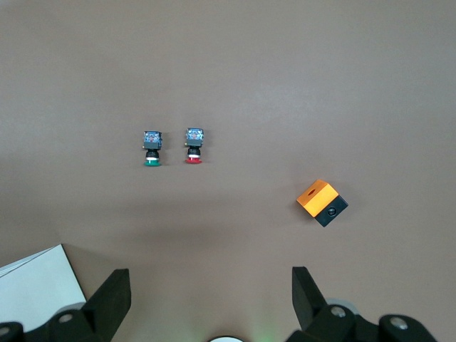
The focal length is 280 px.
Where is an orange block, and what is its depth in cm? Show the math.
Pixel: (315, 199)
Edge pixels: (305, 208), (330, 185)
Size in pixels = √((330 − 305)² + (208 − 185)²) = 34 px
Physical size ≈ 7.2 cm
Distance from the camera = focal length × physical size ÷ size in pixels = 280 × 7.2 ÷ 34 = 59.3 cm
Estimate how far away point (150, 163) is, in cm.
63.0
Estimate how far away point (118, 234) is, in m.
0.677
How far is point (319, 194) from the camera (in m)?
0.581
